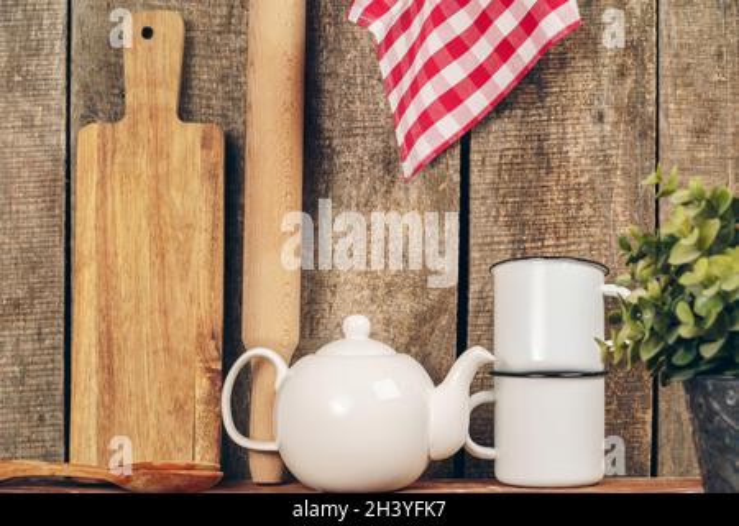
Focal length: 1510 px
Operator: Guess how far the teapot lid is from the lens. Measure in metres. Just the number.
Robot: 1.28
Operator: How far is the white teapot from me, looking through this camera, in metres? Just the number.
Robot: 1.22
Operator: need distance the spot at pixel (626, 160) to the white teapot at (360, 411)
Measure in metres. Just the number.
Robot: 0.38
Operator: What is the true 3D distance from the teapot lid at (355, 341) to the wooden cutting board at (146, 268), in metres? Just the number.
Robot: 0.21
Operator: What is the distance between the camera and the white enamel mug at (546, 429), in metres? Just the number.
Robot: 1.27
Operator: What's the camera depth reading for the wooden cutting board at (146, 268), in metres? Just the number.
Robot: 1.36
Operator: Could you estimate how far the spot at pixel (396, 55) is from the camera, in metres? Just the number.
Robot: 1.41
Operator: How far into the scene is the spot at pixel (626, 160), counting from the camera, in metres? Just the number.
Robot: 1.41
